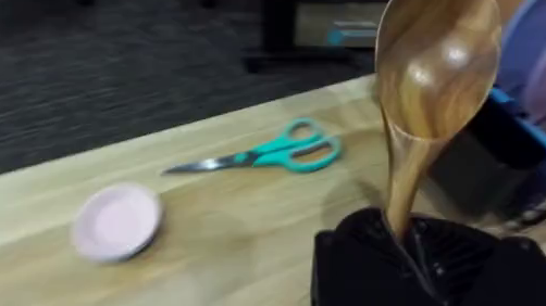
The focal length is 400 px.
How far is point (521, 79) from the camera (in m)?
0.47
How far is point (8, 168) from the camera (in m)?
1.37
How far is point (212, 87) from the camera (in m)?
1.67
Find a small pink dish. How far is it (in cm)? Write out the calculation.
Position in the image: (118, 219)
Opposite edges: (99, 261), (134, 185)
Size in the image = √((134 - 99)² + (261 - 185)²) = 84 px
True size ≈ 8.7 cm
Depth = focal length · true size / size in the image = 400 · 8.7 / 84 = 41.4 cm
